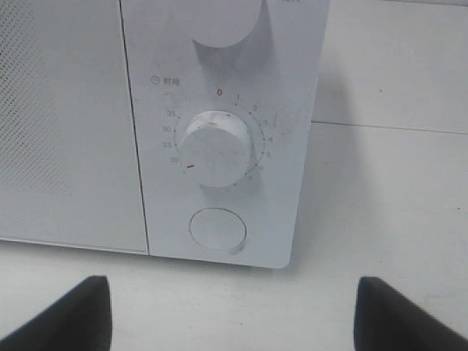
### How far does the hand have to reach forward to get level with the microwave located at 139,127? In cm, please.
13.3cm

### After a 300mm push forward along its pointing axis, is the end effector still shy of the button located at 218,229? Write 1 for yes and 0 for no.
0

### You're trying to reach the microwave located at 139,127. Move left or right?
left

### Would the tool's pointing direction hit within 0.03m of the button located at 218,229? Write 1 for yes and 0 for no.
0

